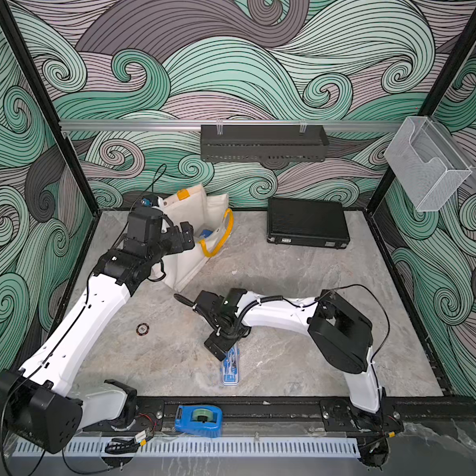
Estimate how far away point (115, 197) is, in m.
1.24
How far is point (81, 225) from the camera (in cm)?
117.6
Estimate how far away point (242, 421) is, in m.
0.74
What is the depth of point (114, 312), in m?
0.50
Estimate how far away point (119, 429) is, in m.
0.72
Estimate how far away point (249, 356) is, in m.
0.85
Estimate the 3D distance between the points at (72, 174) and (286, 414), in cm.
106.9
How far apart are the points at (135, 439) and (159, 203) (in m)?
0.58
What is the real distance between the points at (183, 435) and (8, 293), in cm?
58.8
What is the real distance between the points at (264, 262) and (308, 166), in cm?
41.2
